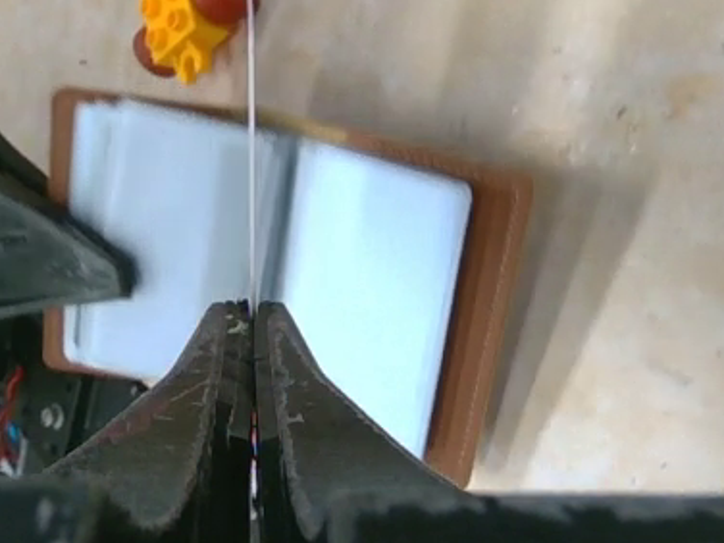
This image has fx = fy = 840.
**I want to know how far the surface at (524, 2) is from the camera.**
10 in

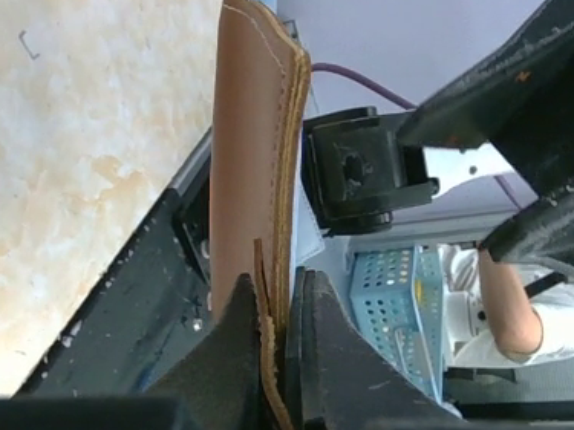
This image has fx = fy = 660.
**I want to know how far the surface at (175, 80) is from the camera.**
19 in

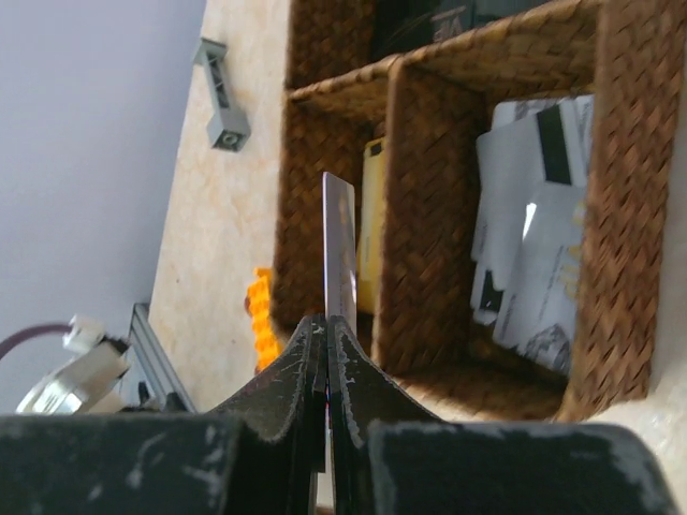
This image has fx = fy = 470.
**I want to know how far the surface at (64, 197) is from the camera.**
24 in

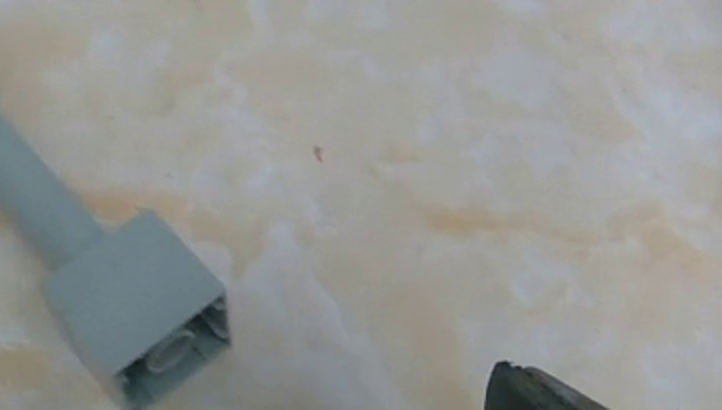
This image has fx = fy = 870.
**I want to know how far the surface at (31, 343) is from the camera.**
8 in

